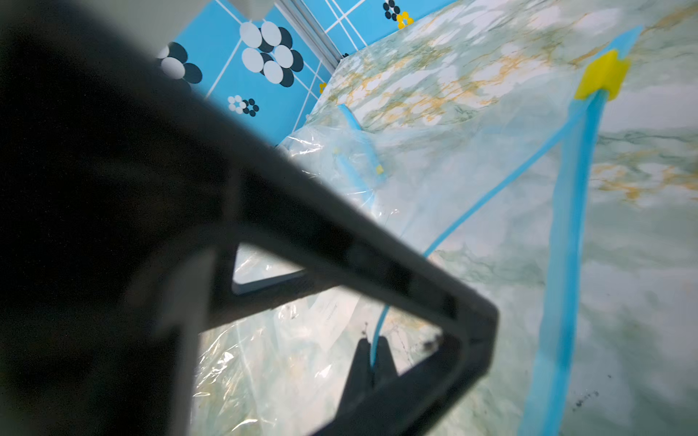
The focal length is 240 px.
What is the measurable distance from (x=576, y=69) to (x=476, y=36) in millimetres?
151

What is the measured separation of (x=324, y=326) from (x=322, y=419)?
70 mm

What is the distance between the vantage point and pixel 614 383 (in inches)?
4.77

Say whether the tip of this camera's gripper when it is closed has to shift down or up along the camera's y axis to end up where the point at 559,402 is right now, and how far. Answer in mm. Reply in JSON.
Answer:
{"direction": "down", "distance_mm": 44}

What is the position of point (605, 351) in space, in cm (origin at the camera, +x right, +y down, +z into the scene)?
(12.7, 6.8, 12.8)

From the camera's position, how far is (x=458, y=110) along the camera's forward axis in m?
0.277

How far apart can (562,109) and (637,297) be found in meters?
0.144

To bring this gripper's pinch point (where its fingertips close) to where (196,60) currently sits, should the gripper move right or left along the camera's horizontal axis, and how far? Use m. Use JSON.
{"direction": "left", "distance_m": 0.328}

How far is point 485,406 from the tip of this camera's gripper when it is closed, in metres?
0.107

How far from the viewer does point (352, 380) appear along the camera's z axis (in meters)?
0.070

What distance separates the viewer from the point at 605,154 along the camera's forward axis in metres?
0.169

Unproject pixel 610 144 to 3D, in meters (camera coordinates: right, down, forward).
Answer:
(0.172, -0.045, 0.169)

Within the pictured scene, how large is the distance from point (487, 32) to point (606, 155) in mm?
230

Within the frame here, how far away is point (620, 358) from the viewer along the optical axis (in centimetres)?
12.4

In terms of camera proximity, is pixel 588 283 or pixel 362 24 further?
pixel 362 24

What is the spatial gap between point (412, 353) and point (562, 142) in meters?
0.191

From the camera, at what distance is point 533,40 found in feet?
0.849

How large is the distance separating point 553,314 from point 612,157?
0.109 m

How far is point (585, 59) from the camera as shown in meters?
0.212

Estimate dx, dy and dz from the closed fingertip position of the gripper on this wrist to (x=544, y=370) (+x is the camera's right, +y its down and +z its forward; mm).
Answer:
(102, 33, 43)

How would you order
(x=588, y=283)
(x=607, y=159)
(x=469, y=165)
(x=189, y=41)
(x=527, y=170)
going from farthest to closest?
1. (x=189, y=41)
2. (x=469, y=165)
3. (x=527, y=170)
4. (x=607, y=159)
5. (x=588, y=283)

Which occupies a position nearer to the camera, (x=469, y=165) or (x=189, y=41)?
(x=469, y=165)

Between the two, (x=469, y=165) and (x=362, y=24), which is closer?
(x=469, y=165)

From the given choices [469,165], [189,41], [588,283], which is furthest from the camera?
[189,41]

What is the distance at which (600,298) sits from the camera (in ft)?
0.452

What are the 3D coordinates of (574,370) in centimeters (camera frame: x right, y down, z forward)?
(11.4, 7.9, 13.1)

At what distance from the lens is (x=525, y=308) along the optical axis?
0.514 feet
